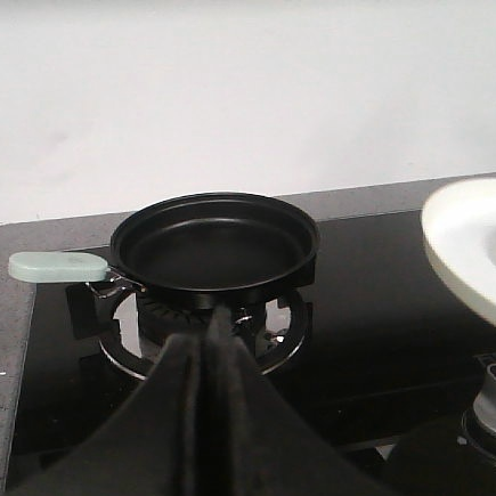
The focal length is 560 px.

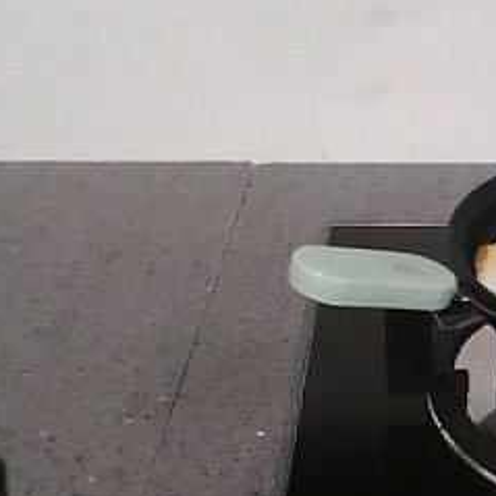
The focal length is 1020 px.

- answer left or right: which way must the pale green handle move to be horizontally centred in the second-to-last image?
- Right.
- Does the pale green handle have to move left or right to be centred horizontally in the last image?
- Left.
